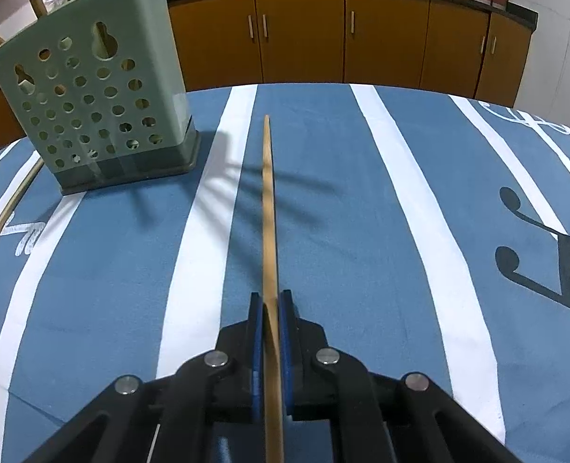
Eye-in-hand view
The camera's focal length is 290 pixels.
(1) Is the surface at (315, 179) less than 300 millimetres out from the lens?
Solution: yes
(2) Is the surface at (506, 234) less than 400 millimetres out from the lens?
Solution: yes
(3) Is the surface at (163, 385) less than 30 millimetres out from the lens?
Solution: no
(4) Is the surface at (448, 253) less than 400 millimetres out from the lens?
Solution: yes
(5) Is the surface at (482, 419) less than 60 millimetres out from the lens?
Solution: no
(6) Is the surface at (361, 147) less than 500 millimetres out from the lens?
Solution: yes
